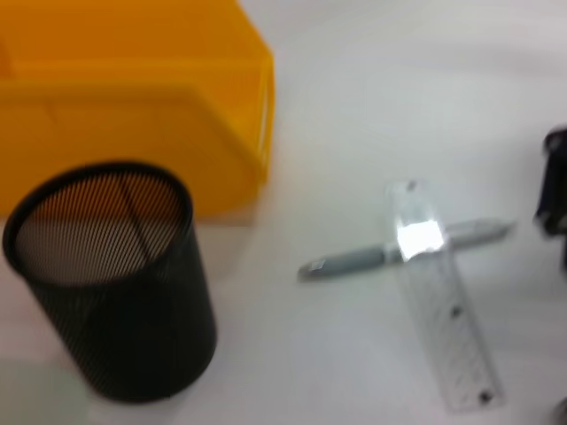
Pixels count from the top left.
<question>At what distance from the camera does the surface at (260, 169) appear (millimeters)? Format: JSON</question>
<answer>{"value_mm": 337}</answer>
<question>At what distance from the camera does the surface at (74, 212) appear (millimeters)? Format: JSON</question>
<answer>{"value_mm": 277}</answer>
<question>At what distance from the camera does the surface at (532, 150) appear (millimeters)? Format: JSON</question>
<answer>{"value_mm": 423}</answer>
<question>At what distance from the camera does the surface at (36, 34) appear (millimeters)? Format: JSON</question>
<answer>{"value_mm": 411}</answer>
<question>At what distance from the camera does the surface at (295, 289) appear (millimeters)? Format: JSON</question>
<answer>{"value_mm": 334}</answer>
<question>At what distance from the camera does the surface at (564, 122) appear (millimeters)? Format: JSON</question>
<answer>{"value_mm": 447}</answer>
